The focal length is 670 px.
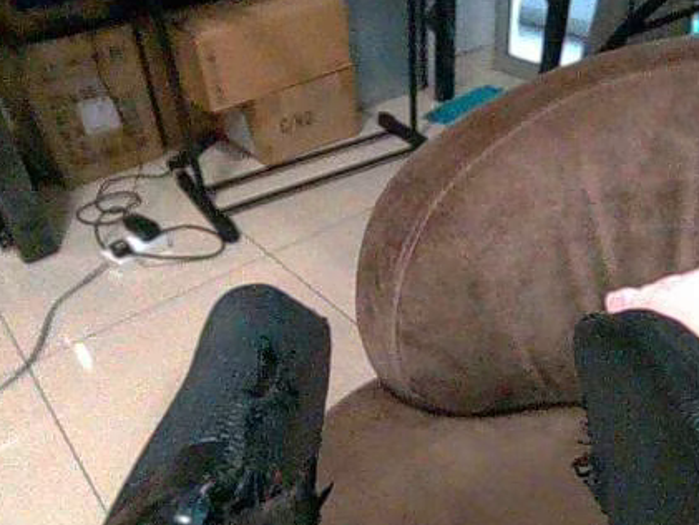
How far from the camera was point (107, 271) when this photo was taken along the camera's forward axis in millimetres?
1551

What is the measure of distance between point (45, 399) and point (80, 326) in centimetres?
19.0

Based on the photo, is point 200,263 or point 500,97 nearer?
point 500,97

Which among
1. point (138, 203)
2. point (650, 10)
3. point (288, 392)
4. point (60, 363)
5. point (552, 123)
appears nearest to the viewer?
point (288, 392)

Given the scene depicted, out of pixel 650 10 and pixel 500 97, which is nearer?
pixel 500 97

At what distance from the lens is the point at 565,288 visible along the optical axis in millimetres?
575

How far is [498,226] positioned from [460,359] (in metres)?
0.126

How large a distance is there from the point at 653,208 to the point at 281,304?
527mm

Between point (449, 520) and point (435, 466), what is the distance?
0.059 m

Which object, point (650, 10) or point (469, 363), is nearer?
point (469, 363)

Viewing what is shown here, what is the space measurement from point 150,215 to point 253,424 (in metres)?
1.722

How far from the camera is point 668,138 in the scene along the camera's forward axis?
540mm

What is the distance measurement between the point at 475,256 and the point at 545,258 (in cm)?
6.0

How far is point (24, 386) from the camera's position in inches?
51.07

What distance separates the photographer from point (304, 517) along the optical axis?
7.6 centimetres

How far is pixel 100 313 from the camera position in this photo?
4.714 ft

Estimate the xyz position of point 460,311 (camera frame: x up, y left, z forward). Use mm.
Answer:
(-44, -98, 584)

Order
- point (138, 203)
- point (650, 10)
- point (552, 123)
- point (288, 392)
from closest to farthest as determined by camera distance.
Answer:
1. point (288, 392)
2. point (552, 123)
3. point (650, 10)
4. point (138, 203)

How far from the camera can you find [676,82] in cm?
54.5

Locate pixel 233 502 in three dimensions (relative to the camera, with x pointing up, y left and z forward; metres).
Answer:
(-0.022, 0.010, 0.061)

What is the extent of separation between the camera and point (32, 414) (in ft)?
4.059

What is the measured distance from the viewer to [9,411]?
1252 mm

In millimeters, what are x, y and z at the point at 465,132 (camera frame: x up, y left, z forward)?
(116, -104, 593)
